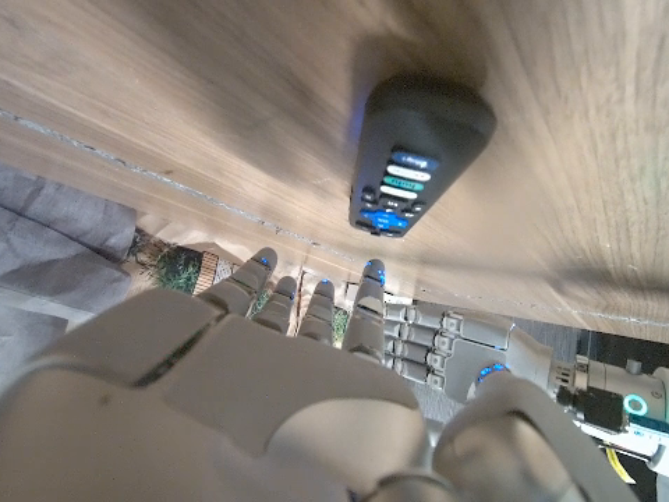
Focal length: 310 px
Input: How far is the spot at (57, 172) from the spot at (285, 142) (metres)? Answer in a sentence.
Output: Measured in 3D, the distance from the spot at (57, 172) to the spot at (285, 142) is 0.376 m.
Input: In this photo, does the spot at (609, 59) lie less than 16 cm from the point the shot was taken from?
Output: yes
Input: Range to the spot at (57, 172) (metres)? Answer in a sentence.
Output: The camera is separated from the spot at (57, 172) by 0.384 m.
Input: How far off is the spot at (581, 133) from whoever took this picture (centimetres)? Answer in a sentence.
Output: The camera is separated from the spot at (581, 133) by 10.8 cm.
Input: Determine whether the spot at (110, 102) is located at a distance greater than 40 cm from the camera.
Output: no
